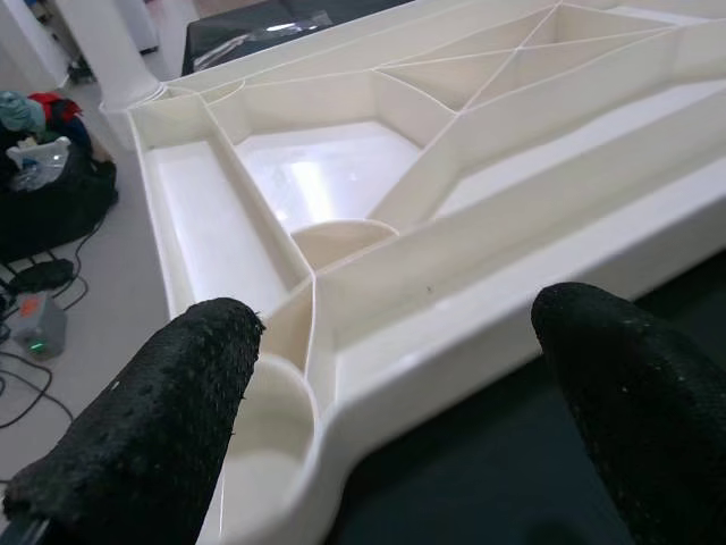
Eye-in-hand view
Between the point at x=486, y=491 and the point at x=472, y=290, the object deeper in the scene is the point at x=472, y=290.
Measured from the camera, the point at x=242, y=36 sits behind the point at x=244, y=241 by 0.311 m.
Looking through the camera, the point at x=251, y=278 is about 0.186 m away.
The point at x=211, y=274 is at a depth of 0.193 m.
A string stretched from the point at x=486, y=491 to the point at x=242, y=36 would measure 0.537 m.
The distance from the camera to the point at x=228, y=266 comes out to 0.196 m.
